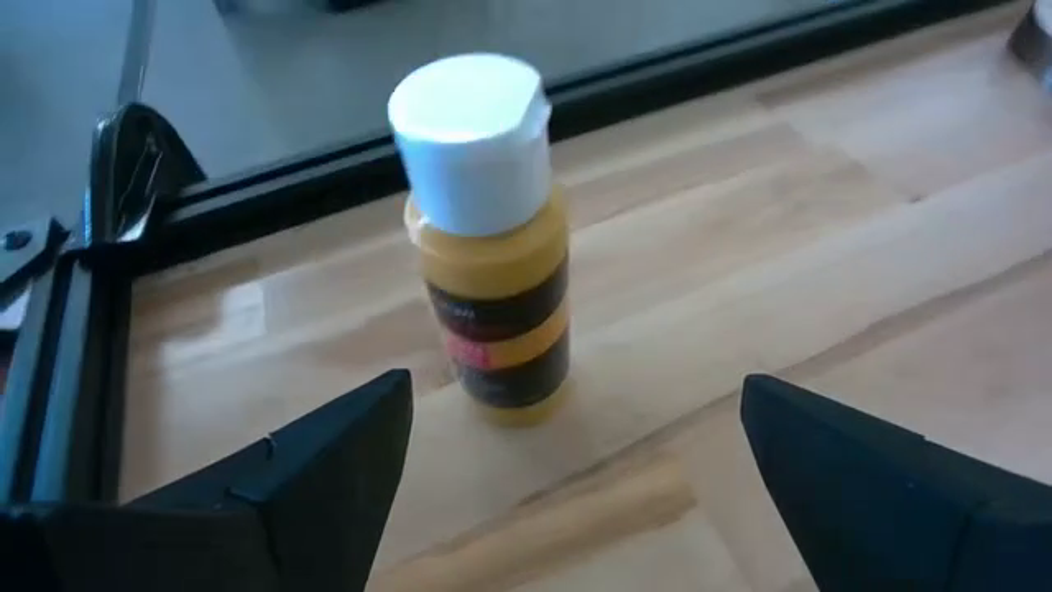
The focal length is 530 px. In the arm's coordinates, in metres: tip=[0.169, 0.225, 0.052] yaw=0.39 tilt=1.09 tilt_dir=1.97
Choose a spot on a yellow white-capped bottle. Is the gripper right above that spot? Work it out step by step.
Yellow white-capped bottle: pixel (487, 231)
Spot straight below the gripper: (574, 490)
Gap right in the picture ≈ -0.017 m
Gap up in the picture ≈ 0.016 m
Picture right, in the arm's axes = (cos(yaw), sin(yaw)) = (cos(0.39), sin(0.39)) = (0.925, 0.380)
Picture up, in the arm's axes = (-sin(yaw), cos(yaw)) = (-0.380, 0.925)
Move = gap right × picture right + gap up × picture up = -0.017 × (0.925, 0.380) + 0.016 × (-0.380, 0.925) = (-0.022, 0.008) m
Goal = tip + move = (0.169, 0.225) + (-0.022, 0.008) = (0.147, 0.233) m
Distance to move = √((-0.022)² + 0.008²) = 0.023 m
Lined up (within 0.02 m)? 0.023 ≥ 0.02, so no
